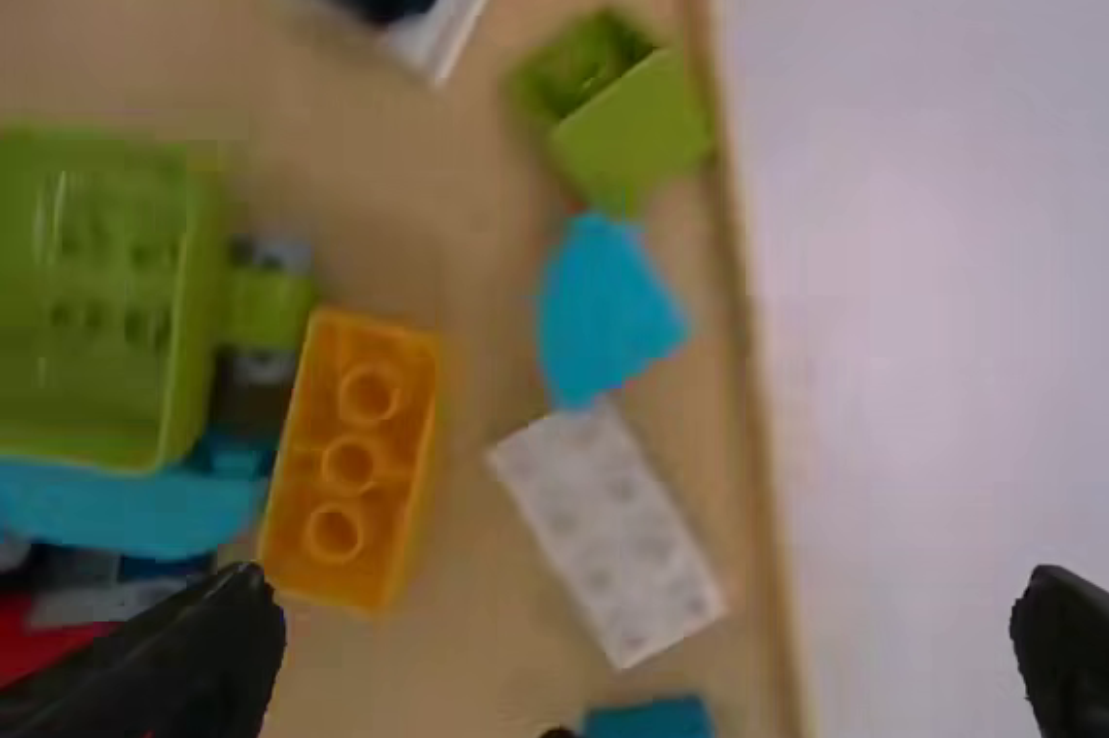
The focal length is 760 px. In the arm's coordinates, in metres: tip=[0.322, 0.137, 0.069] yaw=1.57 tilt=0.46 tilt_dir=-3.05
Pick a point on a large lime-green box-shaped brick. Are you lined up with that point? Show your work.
Large lime-green box-shaped brick: at (98, 307)
Going straight down, the gripper lands at: (658, 474)
Gap right in the picture ~ -0.114 m
Gap up in the picture ~ 0.040 m
Picture right, in the arm's axes = (cos(yaw), sin(yaw)) = (cos(1.57), sin(1.57)) = (0.001, 1.000)
Picture up, in the arm's axes = (-sin(yaw), cos(yaw)) = (-1.000, 0.001)
Move = gap right * picture right + gap up * picture up = -0.114 * (0.001, 1.000) + 0.040 * (-1.000, 0.001) = (-0.040, -0.114) m
Goal = tip + move = (0.322, 0.137) + (-0.040, -0.114) = (0.282, 0.023) m
Distance to move = sqrt((-0.040)**2 + (-0.114)**2) = 0.121 m
Lined up (within 0.02 m)? 0.121 >= 0.02, so no
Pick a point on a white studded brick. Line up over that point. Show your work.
White studded brick: at (606, 531)
Going straight down, the gripper lands at: (658, 474)
Gap right in the picture ~ -0.013 m
Gap up in the picture ~ -0.014 m
Picture right, in the arm's axes = (cos(yaw), sin(yaw)) = (cos(1.57), sin(1.57)) = (0.001, 1.000)
Picture up, in the arm's axes = (-sin(yaw), cos(yaw)) = (-1.000, 0.001)
Move = gap right * picture right + gap up * picture up = -0.013 * (0.001, 1.000) + (-0.014) * (-1.000, 0.001) = (0.014, -0.013) m
Goal = tip + move = (0.322, 0.137) + (0.014, -0.013) = (0.336, 0.124) m
Distance to move = sqrt(0.014**2 + (-0.013)**2) = 0.019 m
Lined up before the move (within 0.02 m)? 0.019 < 0.02, so yes
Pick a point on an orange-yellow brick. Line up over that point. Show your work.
Orange-yellow brick: at (352, 461)
Going straight down, the gripper lands at: (658, 474)
Gap right in the picture ~ -0.068 m
Gap up in the picture ~ 0.007 m
Picture right, in the arm's axes = (cos(yaw), sin(yaw)) = (cos(1.57), sin(1.57)) = (0.001, 1.000)
Picture up, in the arm's axes = (-sin(yaw), cos(yaw)) = (-1.000, 0.001)
Move = gap right * picture right + gap up * picture up = -0.068 * (0.001, 1.000) + 0.007 * (-1.000, 0.001) = (-0.007, -0.068) m
Goal = tip + move = (0.322, 0.137) + (-0.007, -0.068) = (0.315, 0.069) m
Distance to move = sqrt((-0.007)**2 + (-0.068)**2) = 0.068 m
Lined up before the move (within 0.02 m)? 0.068 >= 0.02, so no
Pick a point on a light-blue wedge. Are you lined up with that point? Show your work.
Light-blue wedge: at (606, 307)
Going straight down, the gripper lands at: (658, 474)
Gap right in the picture ~ -0.011 m
Gap up in the picture ~ 0.040 m
Picture right, in the arm's axes = (cos(yaw), sin(yaw)) = (cos(1.57), sin(1.57)) = (0.001, 1.000)
Picture up, in the arm's axes = (-sin(yaw), cos(yaw)) = (-1.000, 0.001)
Move = gap right * picture right + gap up * picture up = -0.011 * (0.001, 1.000) + 0.040 * (-1.000, 0.001) = (-0.040, -0.011) m
Goal = tip + move = (0.322, 0.137) + (-0.040, -0.011) = (0.282, 0.126) m
Distance to move = sqrt((-0.040)**2 + (-0.011)**2) = 0.041 m
Lined up (within 0.02 m)? 0.041 >= 0.02, so no
